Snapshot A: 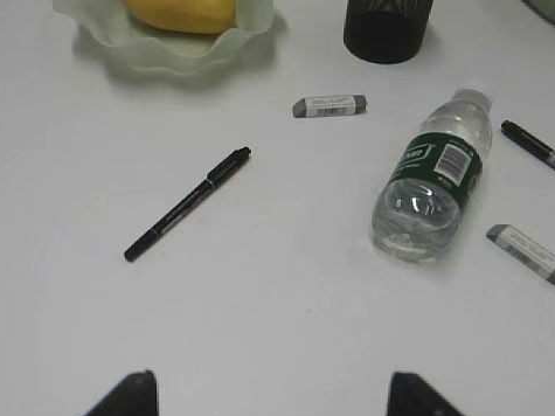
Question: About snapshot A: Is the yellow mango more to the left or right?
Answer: left

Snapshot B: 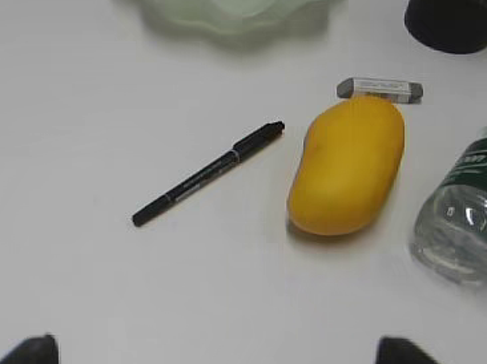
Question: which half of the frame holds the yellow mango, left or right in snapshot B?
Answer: right

